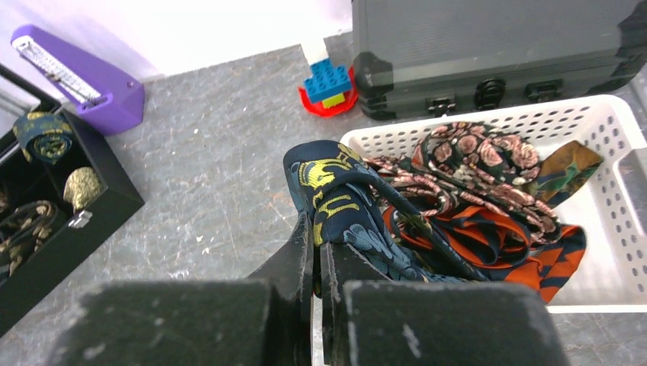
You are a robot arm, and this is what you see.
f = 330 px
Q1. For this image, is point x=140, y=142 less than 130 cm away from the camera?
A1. yes

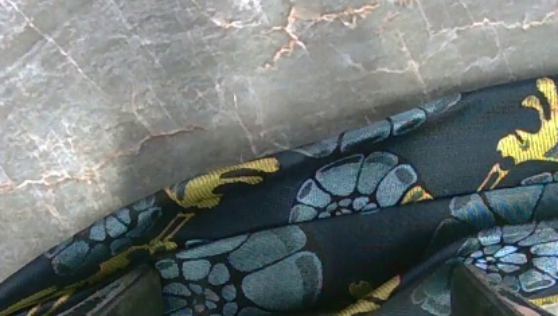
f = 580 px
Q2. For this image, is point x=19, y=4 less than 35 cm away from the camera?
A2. yes

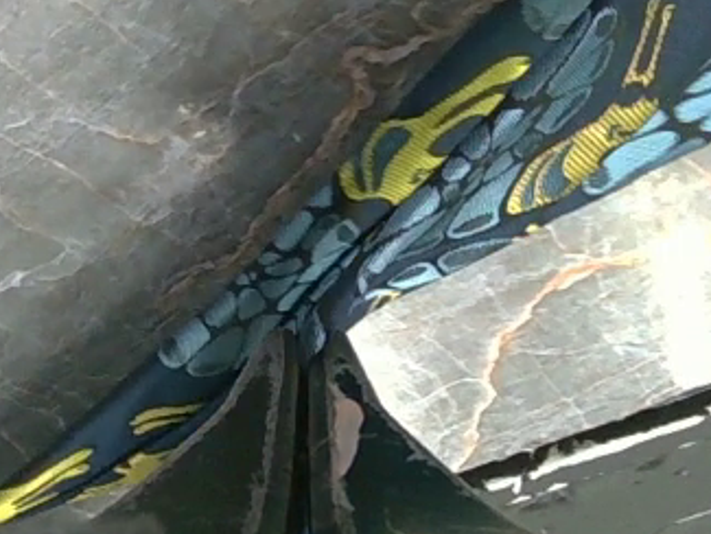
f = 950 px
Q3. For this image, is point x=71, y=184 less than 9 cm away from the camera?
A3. no

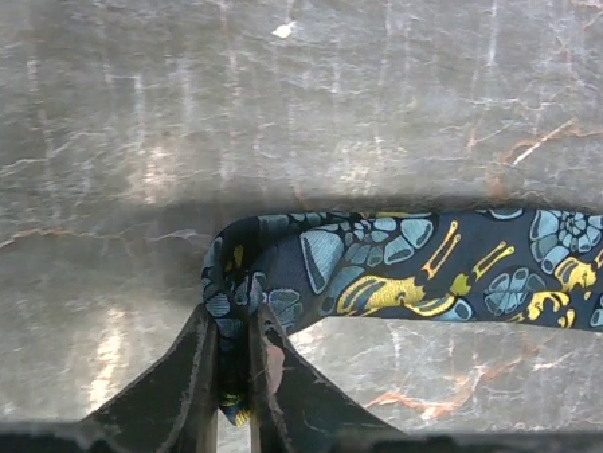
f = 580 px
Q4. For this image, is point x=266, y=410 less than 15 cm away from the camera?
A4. yes

